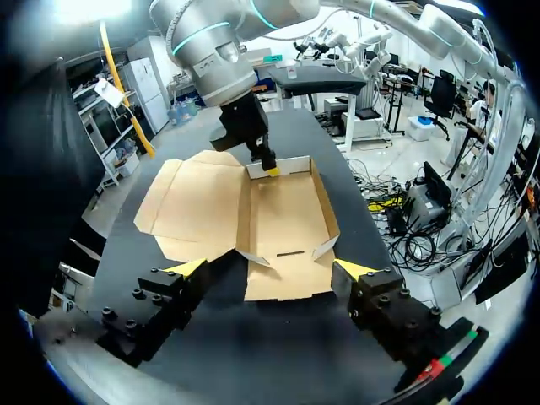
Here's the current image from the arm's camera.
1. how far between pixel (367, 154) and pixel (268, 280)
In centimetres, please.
178 cm.
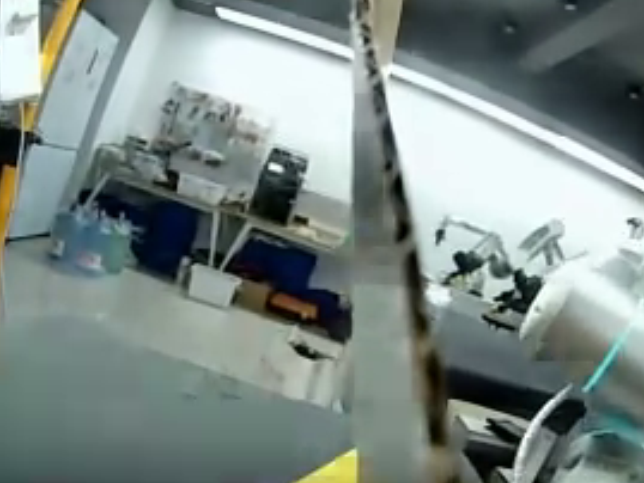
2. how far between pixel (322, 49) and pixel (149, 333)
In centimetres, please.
327 cm.
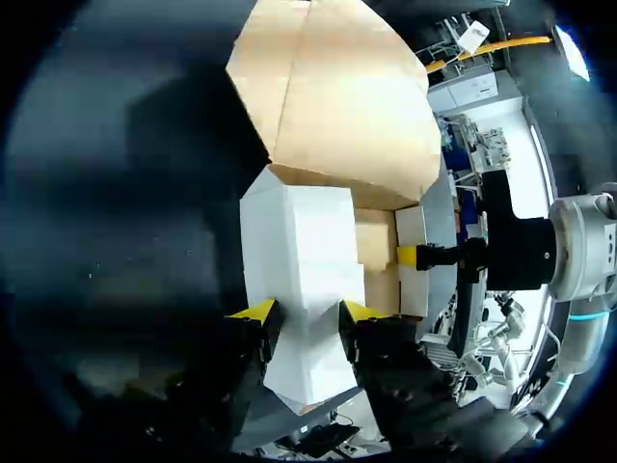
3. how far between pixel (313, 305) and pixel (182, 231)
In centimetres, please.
8 cm.
